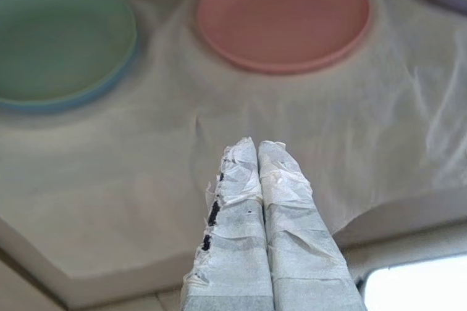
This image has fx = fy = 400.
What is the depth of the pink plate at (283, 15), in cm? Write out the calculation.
Real size ≈ 20.3 cm
Edges: (197, 15), (369, 15)
Apparent size = 369 - 197 = 172 px
Depth = focal length × real size / apparent size = 400 × 20.3 / 172 = 47.2 cm
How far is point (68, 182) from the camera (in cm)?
41.9
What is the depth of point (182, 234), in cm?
55.3
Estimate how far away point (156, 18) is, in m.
0.506
